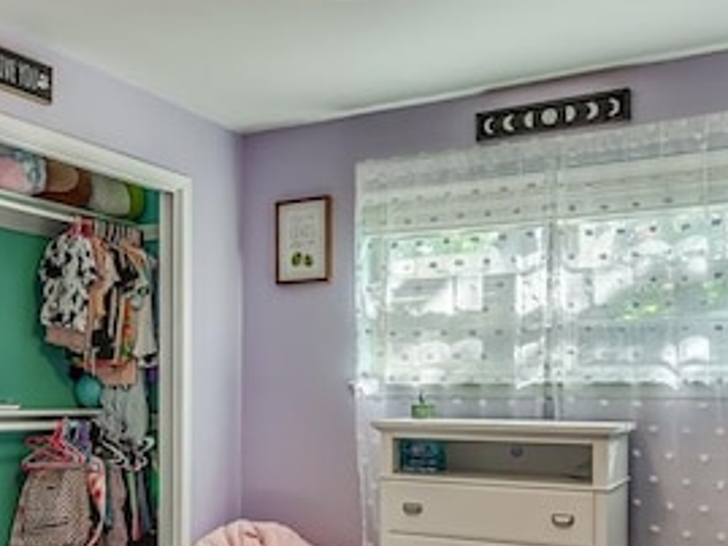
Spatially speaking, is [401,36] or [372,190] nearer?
[401,36]

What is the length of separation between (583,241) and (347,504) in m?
1.59

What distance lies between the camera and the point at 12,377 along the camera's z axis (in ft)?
14.5

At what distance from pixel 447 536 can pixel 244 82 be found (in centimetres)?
206

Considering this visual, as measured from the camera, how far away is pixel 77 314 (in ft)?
14.4

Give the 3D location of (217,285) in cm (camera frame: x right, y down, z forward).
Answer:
(-70, 7, 439)

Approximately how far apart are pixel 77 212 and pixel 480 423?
7.37 feet

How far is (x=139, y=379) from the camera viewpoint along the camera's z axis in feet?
14.6

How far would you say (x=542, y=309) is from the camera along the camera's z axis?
378cm

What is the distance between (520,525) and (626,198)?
4.47ft

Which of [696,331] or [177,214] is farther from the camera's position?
[177,214]

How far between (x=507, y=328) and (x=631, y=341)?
528 millimetres

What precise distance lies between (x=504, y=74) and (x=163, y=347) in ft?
6.27

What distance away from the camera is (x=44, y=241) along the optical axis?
15.3 feet

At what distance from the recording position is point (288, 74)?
3.86 m

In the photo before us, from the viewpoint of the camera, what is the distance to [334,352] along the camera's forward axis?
4.26m

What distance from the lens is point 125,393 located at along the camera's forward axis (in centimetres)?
445

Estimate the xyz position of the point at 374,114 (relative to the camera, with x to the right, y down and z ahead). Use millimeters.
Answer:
(51, -710, 4346)

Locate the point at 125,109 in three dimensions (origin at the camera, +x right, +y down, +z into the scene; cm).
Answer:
(-100, -66, 393)

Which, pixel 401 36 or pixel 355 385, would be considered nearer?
pixel 401 36

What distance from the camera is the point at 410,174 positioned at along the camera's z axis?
417cm
